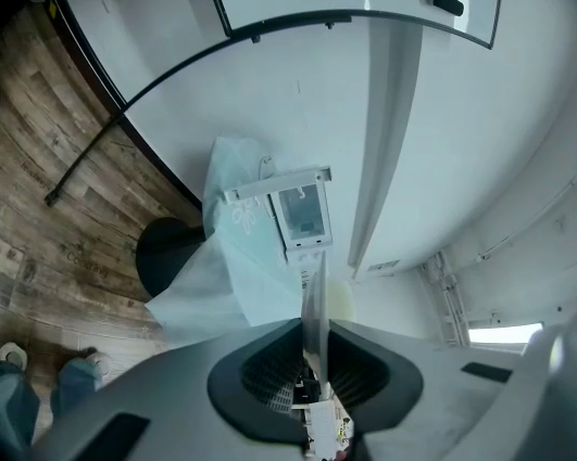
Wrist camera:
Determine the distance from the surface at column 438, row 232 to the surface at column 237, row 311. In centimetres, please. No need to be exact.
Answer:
241cm
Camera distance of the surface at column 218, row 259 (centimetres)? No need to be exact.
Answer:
36cm
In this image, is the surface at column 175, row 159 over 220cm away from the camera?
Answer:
No
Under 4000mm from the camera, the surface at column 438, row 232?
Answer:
Yes
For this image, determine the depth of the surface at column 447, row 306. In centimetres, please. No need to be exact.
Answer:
204cm
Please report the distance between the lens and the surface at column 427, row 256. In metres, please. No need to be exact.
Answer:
2.36m
